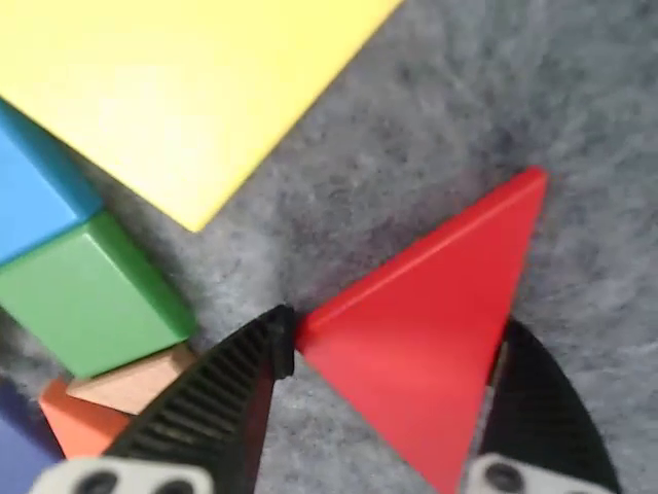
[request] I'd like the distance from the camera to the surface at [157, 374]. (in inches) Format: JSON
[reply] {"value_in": 4.6}
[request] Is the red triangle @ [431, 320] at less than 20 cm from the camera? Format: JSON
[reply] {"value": true}
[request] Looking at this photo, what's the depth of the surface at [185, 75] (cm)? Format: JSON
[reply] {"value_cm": 8.8}
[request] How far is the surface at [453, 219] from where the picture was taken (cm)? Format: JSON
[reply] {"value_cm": 10.0}
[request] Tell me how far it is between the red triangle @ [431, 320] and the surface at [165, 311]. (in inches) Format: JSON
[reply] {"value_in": 2.5}
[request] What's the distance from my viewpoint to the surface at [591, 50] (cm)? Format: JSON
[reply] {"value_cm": 8.2}
